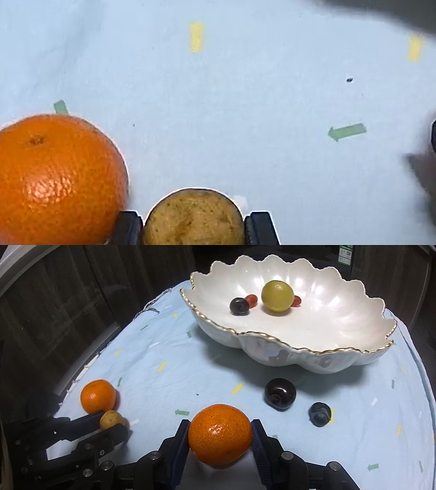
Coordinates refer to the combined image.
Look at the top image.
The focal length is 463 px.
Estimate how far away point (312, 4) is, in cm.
19.3
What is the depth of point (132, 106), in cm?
16.1
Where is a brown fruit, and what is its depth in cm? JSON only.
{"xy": [193, 237], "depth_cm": 10.3}
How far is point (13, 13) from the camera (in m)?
0.187
